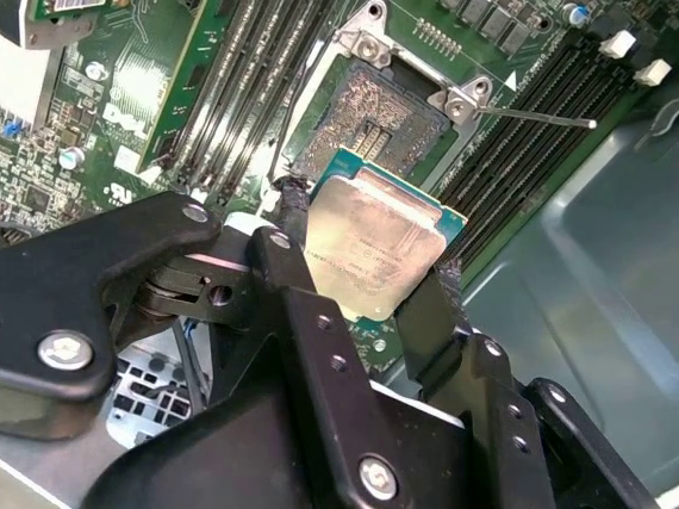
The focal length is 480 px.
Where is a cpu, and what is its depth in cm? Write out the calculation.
Pixel: (375, 239)
Opposite edges: (308, 205), (423, 275)
Size in the image = sqrt((423 - 308)^2 + (275 - 205)^2) = 135 px
Physical size ≈ 4.2 cm
Depth = focal length * physical size / size in the image = 480 * 4.2 / 135 = 14.9 cm
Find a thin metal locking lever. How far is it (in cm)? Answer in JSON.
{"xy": [542, 117], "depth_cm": 16.2}
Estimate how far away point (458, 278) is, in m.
0.15
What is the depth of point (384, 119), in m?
0.21
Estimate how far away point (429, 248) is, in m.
0.14
